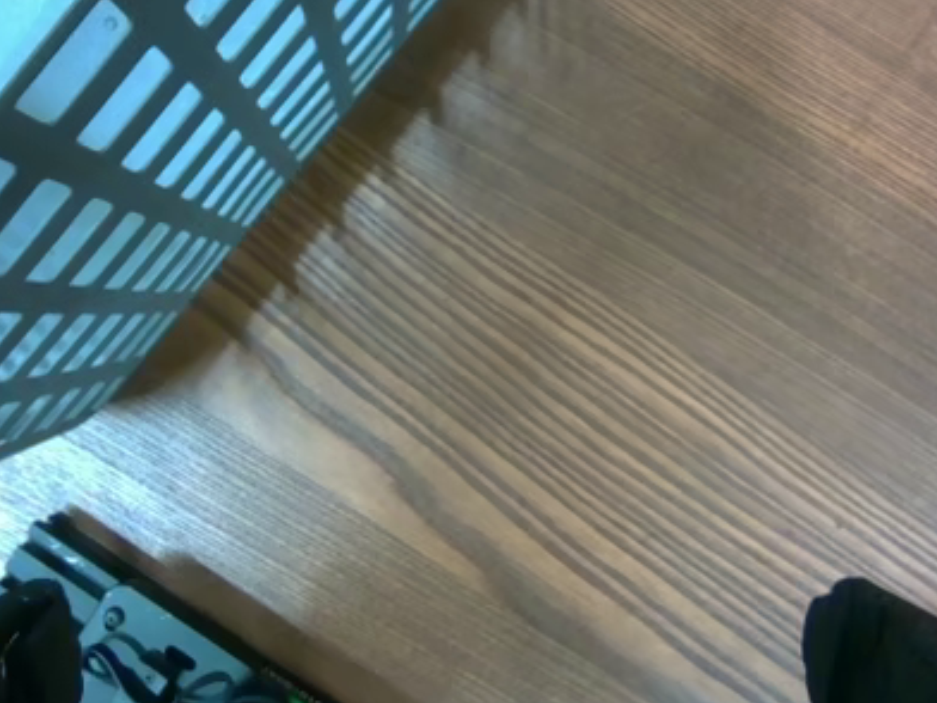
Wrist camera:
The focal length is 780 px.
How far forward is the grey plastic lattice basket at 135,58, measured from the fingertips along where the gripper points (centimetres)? 9.8 cm
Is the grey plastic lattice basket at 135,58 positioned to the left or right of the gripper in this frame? Left
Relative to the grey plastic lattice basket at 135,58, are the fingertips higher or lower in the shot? Lower
